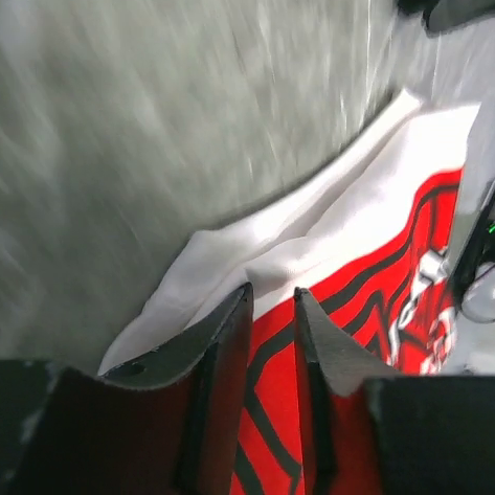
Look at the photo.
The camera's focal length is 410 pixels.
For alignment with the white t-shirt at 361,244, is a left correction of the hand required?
no
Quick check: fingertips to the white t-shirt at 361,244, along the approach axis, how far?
0.052 m
